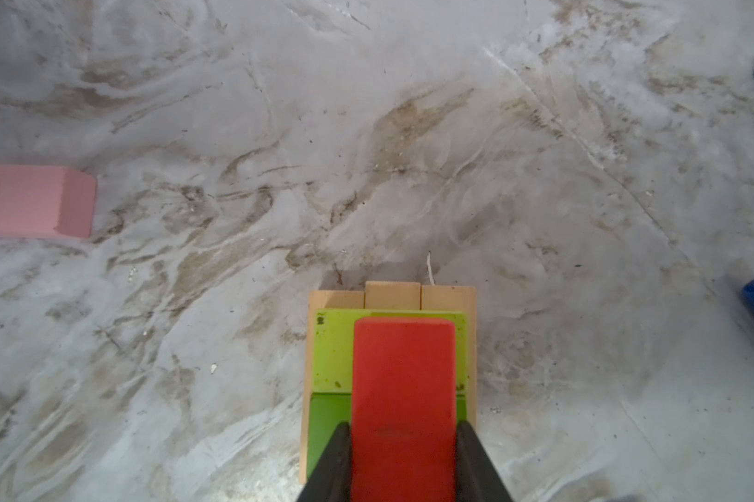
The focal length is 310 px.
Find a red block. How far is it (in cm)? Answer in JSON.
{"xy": [405, 358], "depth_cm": 8.8}
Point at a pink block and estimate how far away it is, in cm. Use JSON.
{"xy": [41, 210], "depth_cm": 14.0}
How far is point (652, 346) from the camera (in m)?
0.152
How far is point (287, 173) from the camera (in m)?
0.159
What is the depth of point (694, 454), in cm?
14.7
